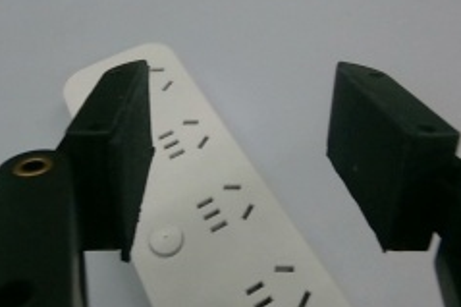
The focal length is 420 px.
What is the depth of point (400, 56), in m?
0.28
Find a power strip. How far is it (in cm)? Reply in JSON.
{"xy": [228, 209], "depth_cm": 18.3}
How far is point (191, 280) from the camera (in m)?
0.17
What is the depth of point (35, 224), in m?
0.06
